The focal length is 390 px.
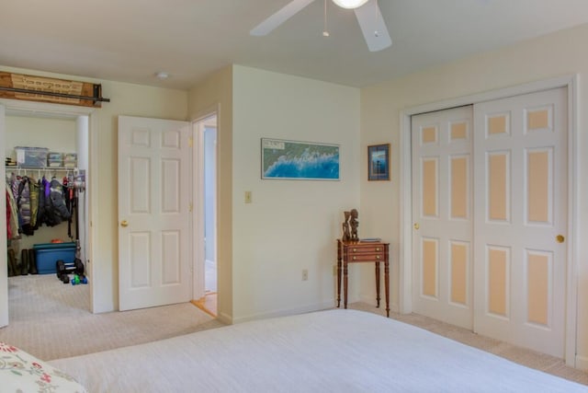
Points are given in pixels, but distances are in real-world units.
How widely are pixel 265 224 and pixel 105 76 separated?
2.12 m

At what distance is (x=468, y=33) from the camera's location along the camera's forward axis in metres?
2.77

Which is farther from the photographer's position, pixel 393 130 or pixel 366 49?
pixel 393 130

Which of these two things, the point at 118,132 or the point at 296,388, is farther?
the point at 118,132

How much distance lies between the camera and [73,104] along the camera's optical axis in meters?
3.75

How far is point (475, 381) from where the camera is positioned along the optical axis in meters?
1.21

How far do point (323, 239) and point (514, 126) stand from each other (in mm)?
1986

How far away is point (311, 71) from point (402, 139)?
1.10 m

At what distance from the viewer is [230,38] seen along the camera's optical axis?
283 centimetres

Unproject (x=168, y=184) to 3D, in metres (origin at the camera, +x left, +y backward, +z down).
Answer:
(1.34, -4.20, -0.13)

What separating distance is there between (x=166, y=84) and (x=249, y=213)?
1.69 meters

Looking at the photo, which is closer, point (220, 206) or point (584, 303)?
point (584, 303)

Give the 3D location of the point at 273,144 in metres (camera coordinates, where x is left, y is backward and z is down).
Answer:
(0.19, -3.69, -0.48)

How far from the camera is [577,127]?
2.66m

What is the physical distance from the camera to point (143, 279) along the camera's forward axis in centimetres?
406

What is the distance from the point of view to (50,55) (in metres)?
3.21

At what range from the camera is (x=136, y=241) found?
403 cm

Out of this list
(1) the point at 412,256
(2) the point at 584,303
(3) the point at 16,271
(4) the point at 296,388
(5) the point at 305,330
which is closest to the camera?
(4) the point at 296,388

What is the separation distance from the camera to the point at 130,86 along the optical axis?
407 cm

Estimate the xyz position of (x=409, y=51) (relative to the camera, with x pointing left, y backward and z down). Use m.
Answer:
(-0.92, -3.12, -1.15)

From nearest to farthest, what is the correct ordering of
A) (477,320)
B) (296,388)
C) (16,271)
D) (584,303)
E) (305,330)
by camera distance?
(296,388)
(305,330)
(584,303)
(477,320)
(16,271)

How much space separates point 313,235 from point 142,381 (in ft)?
9.35

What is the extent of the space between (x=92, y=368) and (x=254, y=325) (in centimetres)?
67
